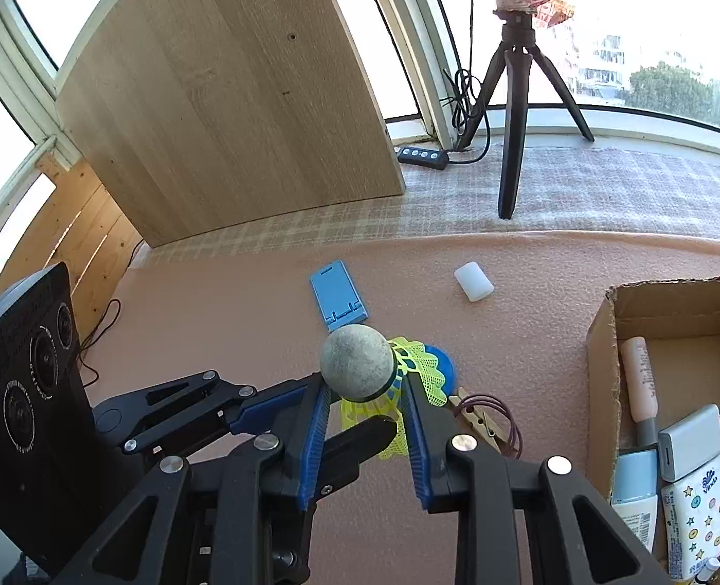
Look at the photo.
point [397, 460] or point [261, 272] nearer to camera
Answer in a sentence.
Of point [397, 460] and point [261, 272], the lower depth value goes to point [397, 460].
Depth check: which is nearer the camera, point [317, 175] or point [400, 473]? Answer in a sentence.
Comparing point [317, 175] with point [400, 473], the nearer to the camera is point [400, 473].
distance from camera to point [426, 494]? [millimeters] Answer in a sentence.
Along the camera's viewing axis, point [426, 494] is 65 mm out.
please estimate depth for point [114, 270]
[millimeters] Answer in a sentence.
In this image, the depth of point [114, 270] is roughly 558 mm.
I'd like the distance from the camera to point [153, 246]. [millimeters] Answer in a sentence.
The camera is separated from point [153, 246] by 559 mm.
